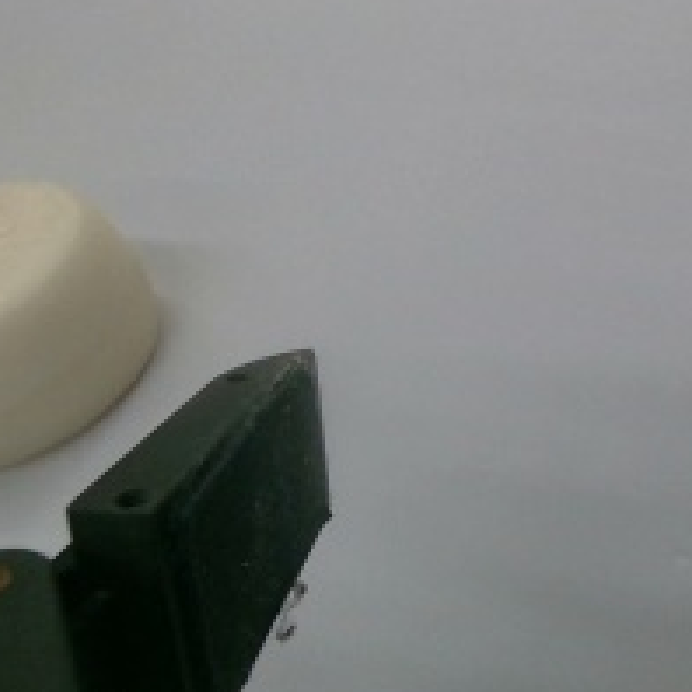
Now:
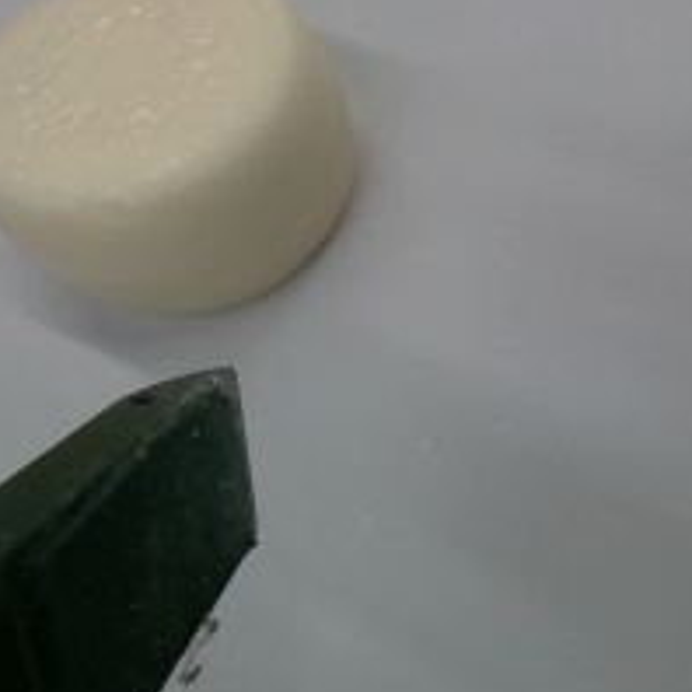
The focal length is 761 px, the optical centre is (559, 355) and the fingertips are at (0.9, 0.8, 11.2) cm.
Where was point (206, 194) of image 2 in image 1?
[0, 335]
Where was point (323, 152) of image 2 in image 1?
[117, 296]
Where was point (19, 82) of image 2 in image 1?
out of view
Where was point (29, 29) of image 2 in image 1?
out of view
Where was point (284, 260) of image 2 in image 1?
[88, 398]
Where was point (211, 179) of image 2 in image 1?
[3, 322]
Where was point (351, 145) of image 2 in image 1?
[151, 302]
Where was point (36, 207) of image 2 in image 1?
out of view
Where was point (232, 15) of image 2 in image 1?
[30, 209]
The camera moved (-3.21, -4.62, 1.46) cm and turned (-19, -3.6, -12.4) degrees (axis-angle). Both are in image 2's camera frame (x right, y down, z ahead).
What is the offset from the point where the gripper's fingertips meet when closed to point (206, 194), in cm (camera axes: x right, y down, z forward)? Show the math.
In image 1: (0, 335)
Lens distortion: small
Without the rotation = (0, 335) rotated by (19, 3.6, 12.4) degrees = (69, -46)
Shift in y = -46 - 194 = -240 px
Pixels from centre = -46 - 355 = -401 px
Depth = (focal length * move down - pixels from centre * move ahead) / shift = (761 * (-4.62) - (-401) * 1.46) / (-240) = (-3515.82 - (-585.46)) / (-240) = -2930.36 / (-240) = 12.2 cm
Right of the camera = (x - centre x) * depth / focal length = (206 - 559) * 12.2 / 761 = -5.7 cm
Down from the camera = (y - centre y) * depth / focal length = (194 - 355) * 12.2 / 761 = -2.6 cm
Offset = (right, down, depth) - fingertips = (-5.7, -2.6, 12.2) - (0.9, 0.8, 11.2) = (-6.6, -3.4, 1.0) cm
Between the fingers? no
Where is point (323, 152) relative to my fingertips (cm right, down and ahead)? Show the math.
In image 1: (117, 296)
Lens distortion: small
Without the rotation = (117, 296) rotated by (19, 3.6, 12.4) degrees = (189, -66)
Shift in y = -66 - 152 = -218 px
Pixels from centre = -66 - 355 = -421 px
Depth = (focal length * move down - pixels from centre * move ahead) / shift = (761 * (-4.62) - (-421) * 1.46) / (-218) = (-3515.82 - (-614.66)) / (-218) = -2901.16 / (-218) = 13.3 cm
Right of the camera = (x - centre x) * depth / focal length = (323 - 559) * 13.3 / 761 = -4.1 cm
Down from the camera = (y - centre y) * depth / focal length = (152 - 355) * 13.3 / 761 = -3.5 cm
Offset = (right, down, depth) - fingertips = (-4.1, -3.5, 13.3) - (0.9, 0.8, 11.2) = (-5.0, -4.3, 2.1) cm
Between the fingers? no
